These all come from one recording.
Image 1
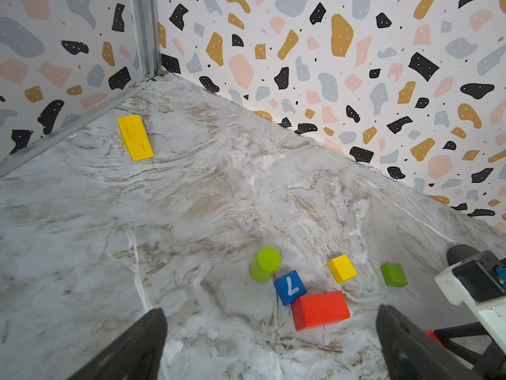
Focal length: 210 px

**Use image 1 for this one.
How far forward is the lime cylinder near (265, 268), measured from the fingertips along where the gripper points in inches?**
4.9

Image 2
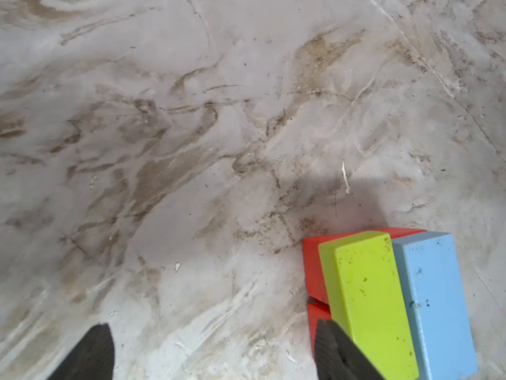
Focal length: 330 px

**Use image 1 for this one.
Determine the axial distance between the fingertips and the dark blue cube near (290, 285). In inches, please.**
5.1

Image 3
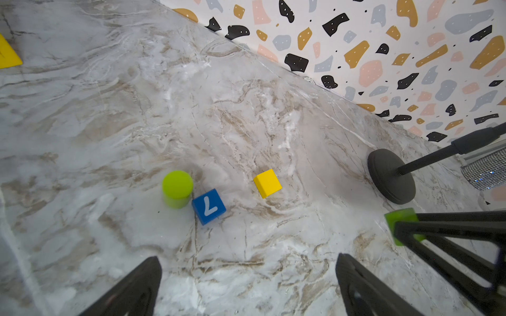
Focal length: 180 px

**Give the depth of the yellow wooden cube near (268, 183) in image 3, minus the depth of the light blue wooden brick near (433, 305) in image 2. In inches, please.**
3.7

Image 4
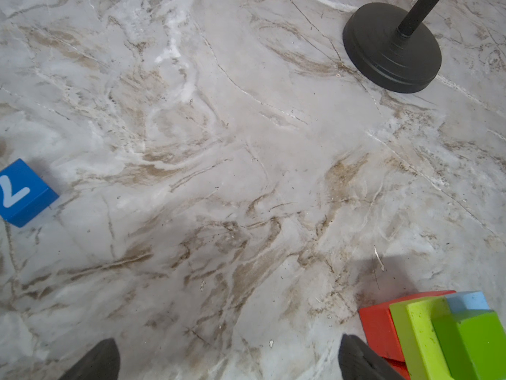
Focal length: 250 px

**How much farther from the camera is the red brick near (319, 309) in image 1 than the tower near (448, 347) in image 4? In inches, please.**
4.3

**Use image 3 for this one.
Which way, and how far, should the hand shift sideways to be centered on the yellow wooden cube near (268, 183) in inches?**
right: 1.1

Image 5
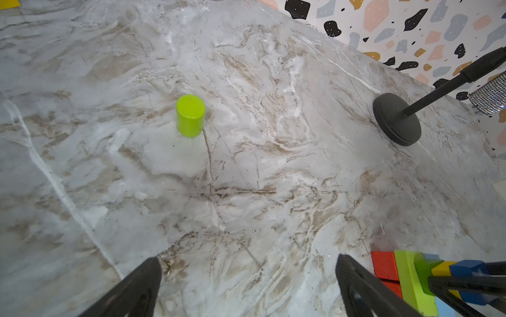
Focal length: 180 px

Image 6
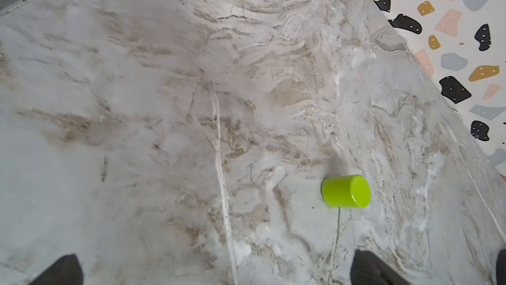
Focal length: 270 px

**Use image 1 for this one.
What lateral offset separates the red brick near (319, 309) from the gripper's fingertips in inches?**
right: 2.2

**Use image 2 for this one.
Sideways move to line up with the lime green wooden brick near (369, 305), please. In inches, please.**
right: 2.7

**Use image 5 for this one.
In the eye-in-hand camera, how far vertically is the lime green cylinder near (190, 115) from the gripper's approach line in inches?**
up: 1.9

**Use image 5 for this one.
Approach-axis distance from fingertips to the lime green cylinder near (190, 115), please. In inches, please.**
5.0

